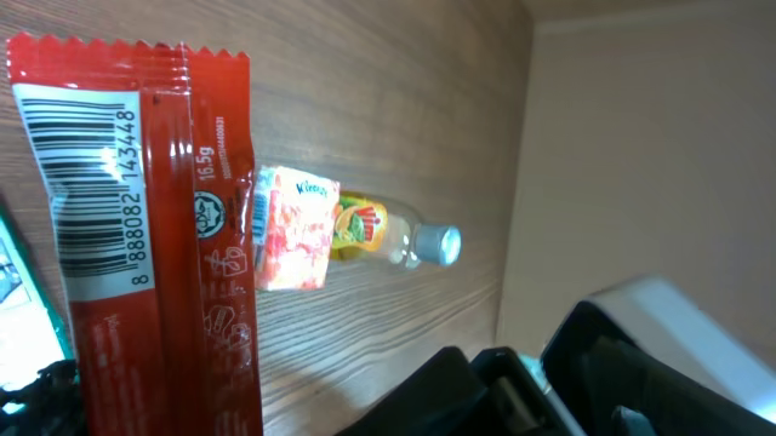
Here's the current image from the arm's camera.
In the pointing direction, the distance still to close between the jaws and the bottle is 21.5 centimetres.
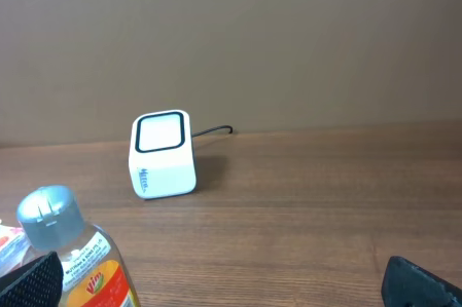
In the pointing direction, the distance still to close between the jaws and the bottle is 7.0 centimetres.
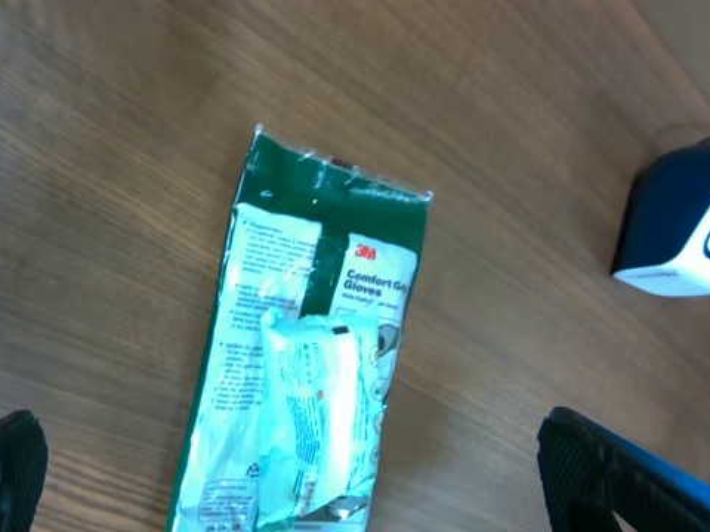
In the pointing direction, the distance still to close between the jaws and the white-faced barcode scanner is 26.0 centimetres.
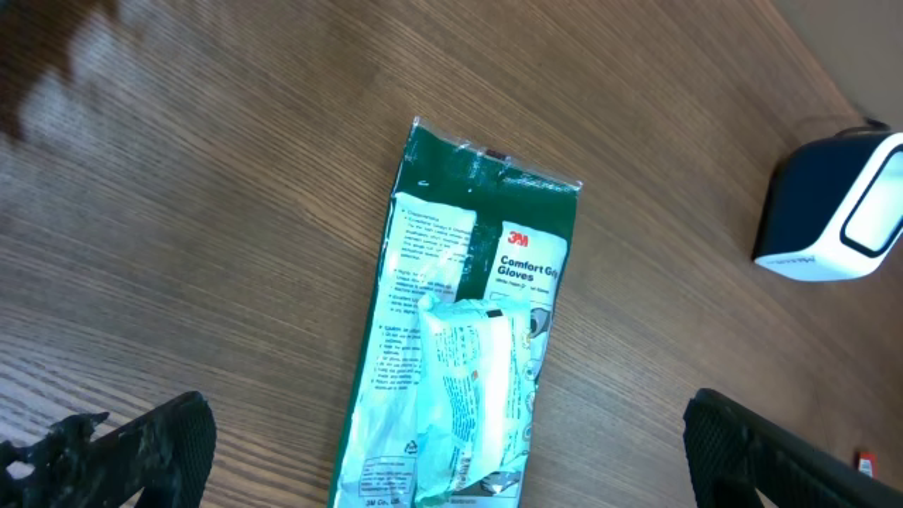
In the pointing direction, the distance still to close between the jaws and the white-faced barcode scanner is 26.4 centimetres.
